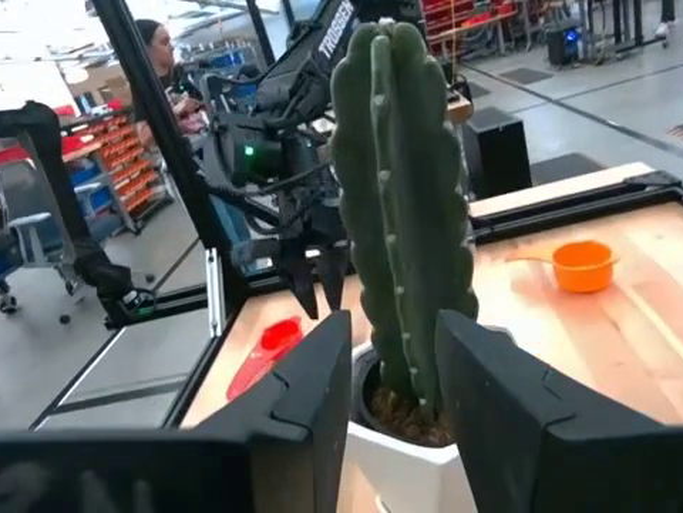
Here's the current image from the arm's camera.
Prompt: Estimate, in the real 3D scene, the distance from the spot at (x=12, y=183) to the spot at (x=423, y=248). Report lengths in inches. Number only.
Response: 146.7

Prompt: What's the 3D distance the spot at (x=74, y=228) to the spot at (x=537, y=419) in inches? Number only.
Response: 34.1

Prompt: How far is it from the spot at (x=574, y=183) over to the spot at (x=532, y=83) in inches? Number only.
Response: 206.2

